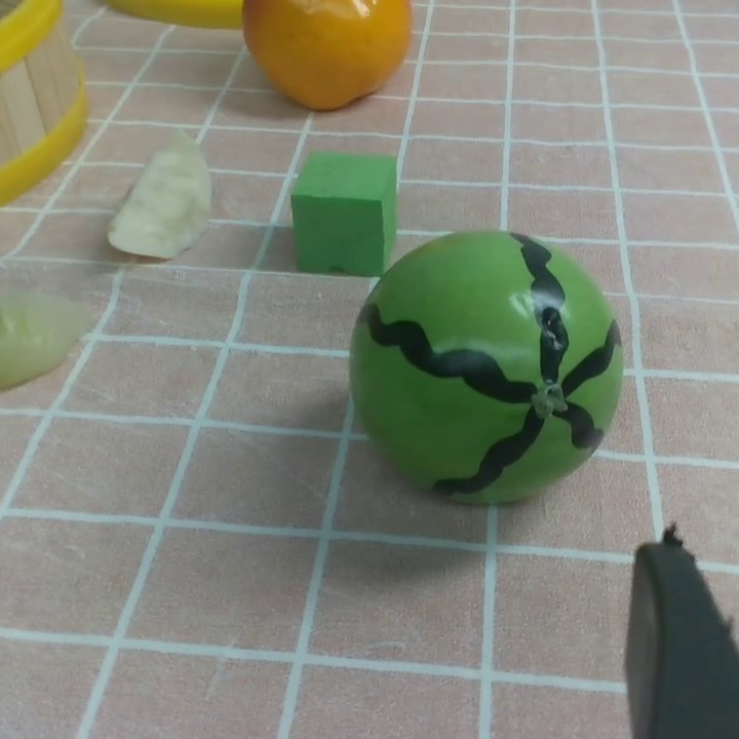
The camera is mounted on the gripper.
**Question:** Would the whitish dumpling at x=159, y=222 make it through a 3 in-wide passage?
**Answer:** yes

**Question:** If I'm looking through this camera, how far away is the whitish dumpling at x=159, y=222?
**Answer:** 0.380 m

